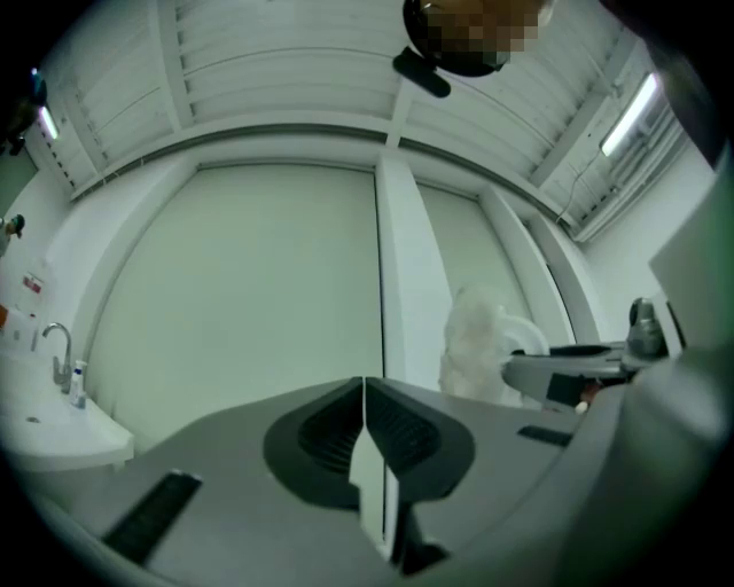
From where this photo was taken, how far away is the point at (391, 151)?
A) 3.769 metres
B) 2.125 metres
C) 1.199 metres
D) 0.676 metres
C)
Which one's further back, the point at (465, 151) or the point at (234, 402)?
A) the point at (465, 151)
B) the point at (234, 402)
A)
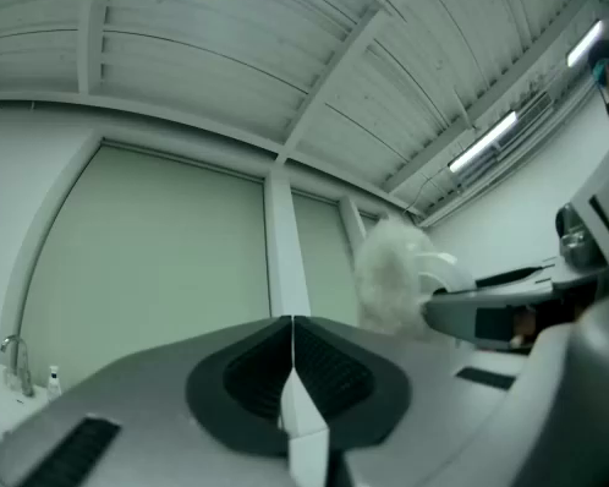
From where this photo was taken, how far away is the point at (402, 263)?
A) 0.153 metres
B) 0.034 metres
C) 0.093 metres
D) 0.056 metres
A)
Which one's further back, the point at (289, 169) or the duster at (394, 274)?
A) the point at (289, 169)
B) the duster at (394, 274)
A)
